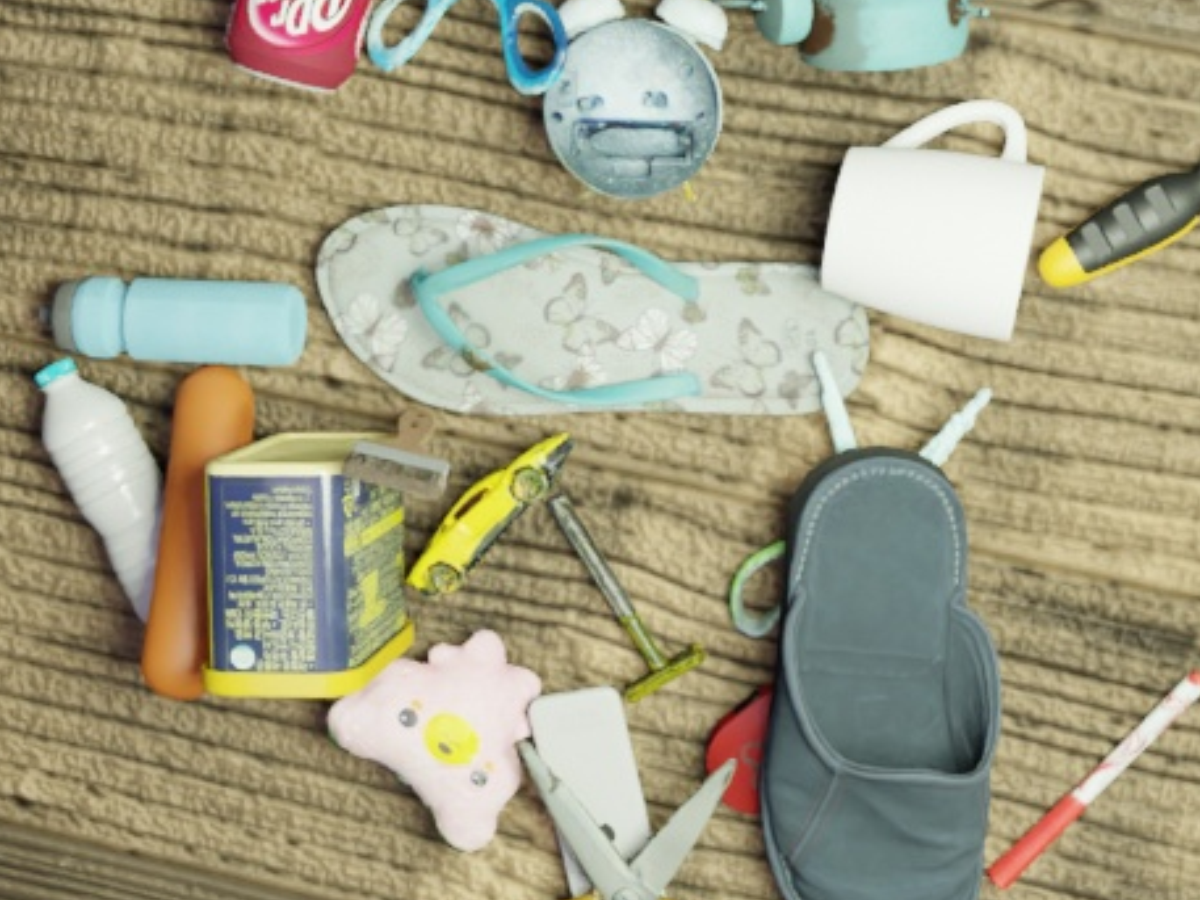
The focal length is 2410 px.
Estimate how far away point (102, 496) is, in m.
1.17
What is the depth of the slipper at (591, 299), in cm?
114.2
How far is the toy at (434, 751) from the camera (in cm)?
117.4
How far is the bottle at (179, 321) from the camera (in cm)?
117.7
